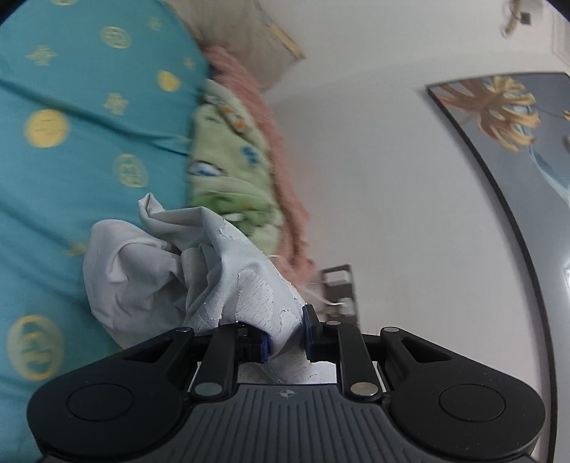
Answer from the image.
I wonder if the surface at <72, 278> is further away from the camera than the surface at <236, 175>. No
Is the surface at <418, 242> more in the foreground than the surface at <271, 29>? Yes
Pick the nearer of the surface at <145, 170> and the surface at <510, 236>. The surface at <145, 170>
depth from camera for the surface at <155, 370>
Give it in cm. 6.4 centimetres
